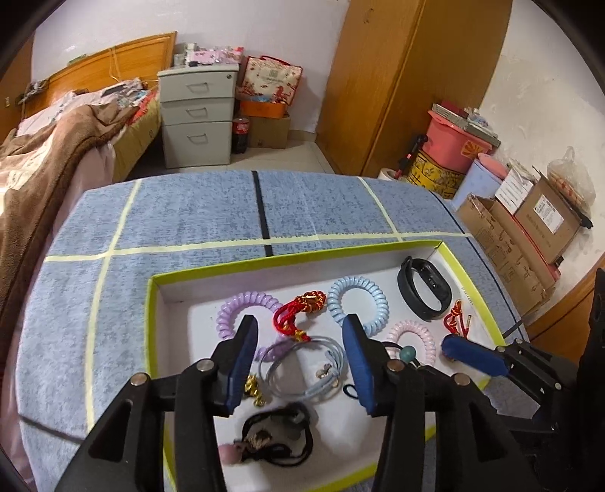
Report the depth value at the point at <393, 131>. In centimetres, please. Digits only.
85.0

Which of the two, the point at <249, 354> or the point at <111, 257>, is further from the camera?
point at <111, 257>

Camera-to-point at <342, 402> range (centimetres)? Digits only.
13.4

Give the 3D distance separating the point at <188, 137> and the point at <218, 298>. In centimetres, please. Digits only.
119.3

Given the point at <218, 298> and the point at <188, 137>, return the one closer to the camera.
point at <218, 298>

Give me the range from the camera to the point at <202, 80>. In centimetres, please. Digits only.
77.1

